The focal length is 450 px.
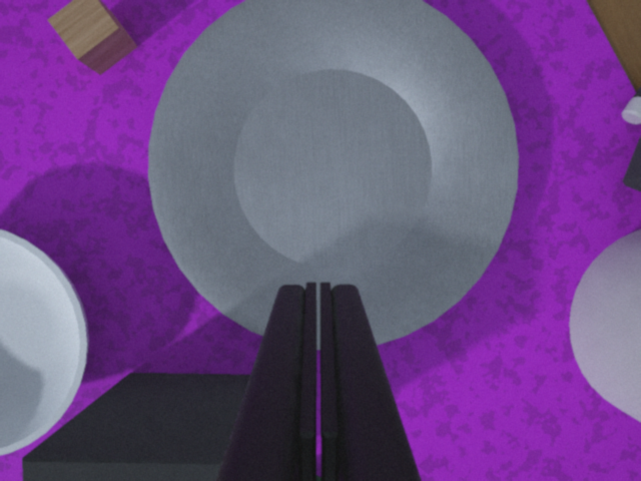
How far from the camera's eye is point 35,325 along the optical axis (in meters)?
0.21

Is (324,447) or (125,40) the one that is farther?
(125,40)

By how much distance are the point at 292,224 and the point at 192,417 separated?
0.302ft

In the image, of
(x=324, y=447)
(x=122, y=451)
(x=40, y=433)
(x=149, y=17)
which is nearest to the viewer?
(x=324, y=447)

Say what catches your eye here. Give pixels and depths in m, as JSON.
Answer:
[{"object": "plate", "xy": [334, 159], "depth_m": 0.211}, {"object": "box", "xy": [145, 431], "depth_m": 0.157}, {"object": "block", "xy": [92, 34], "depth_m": 0.193}]

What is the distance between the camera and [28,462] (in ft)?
0.45

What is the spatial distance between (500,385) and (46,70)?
0.26 meters

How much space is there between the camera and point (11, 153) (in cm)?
21.5

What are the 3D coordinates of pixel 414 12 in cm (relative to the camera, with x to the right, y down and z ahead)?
(4.1, -10.1, 19.9)

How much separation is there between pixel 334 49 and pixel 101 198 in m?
0.13

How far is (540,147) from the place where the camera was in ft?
0.71

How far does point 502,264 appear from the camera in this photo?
0.714ft

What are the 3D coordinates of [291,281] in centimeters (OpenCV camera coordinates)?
(-1.3, 1.9, 20.9)

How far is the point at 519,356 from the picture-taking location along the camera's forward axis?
21.9 cm

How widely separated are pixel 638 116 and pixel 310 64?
0.498 ft

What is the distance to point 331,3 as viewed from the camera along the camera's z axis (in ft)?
0.66

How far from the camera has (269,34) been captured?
0.20m

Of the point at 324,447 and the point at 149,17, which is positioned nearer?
the point at 324,447
